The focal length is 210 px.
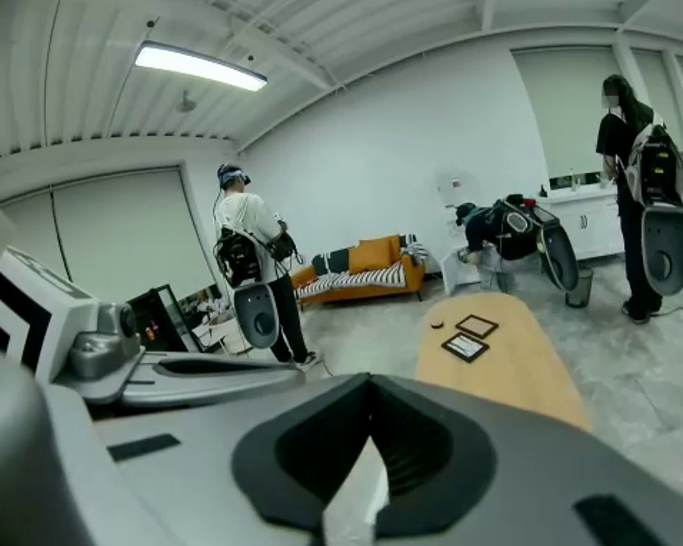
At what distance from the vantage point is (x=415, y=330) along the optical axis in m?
1.635

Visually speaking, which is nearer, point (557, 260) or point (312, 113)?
point (557, 260)

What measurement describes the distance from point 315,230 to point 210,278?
1.621 metres

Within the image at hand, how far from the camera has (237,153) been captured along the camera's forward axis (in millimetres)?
3115

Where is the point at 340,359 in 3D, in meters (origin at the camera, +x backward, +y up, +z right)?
(-1.644, -0.681, -0.016)

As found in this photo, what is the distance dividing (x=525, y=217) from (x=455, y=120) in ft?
4.949

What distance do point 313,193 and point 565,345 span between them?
298.9cm

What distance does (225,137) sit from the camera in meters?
2.868

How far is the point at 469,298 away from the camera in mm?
990

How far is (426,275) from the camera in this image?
2.510 m

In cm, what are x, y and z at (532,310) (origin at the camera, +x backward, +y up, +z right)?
(-124.5, -29.1, 143.0)

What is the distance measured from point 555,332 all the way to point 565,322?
14.4cm

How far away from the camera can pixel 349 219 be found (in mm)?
2700

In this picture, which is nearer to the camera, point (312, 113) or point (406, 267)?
point (406, 267)

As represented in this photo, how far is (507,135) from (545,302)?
1.721 metres

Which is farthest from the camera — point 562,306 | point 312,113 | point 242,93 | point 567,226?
point 312,113

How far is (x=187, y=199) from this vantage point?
265.9cm

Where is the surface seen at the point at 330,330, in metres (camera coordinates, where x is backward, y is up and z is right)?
(-2.144, -0.581, -0.115)

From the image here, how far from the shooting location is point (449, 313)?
0.938m

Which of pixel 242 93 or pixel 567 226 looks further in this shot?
pixel 242 93

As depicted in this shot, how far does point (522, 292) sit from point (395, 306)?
123.9cm

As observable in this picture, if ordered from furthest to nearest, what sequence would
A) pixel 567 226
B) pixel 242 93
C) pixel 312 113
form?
pixel 312 113, pixel 242 93, pixel 567 226

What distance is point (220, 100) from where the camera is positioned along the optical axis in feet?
6.500
